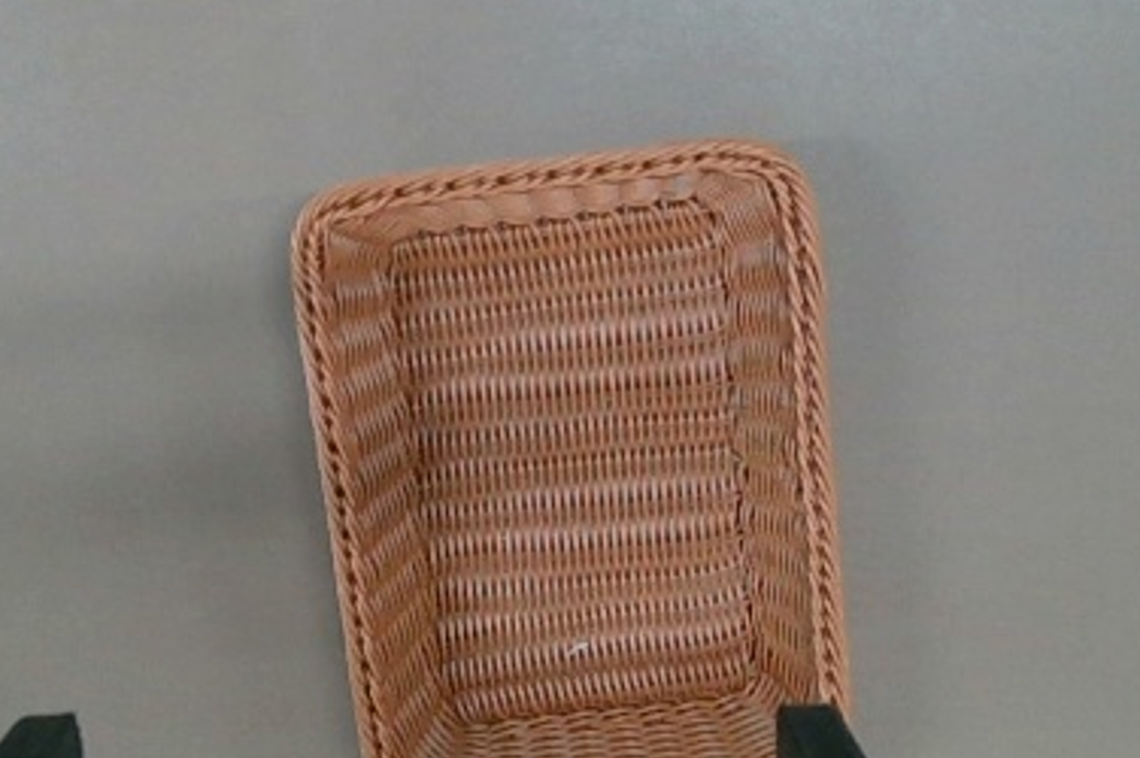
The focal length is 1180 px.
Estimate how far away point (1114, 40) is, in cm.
56.5
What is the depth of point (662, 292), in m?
0.598
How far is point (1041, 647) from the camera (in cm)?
62.1
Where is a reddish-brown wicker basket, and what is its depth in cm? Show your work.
Position in the image: (568, 356)
Opposite edges: (332, 522), (830, 468)
Size in pixels = √((830 - 332)² + (522 - 468)²) = 501 px
Physical size ≈ 24.0 cm
Distance from the camera = focal length · physical size / size in pixels = 1180 · 24.0 / 501 = 56.5 cm
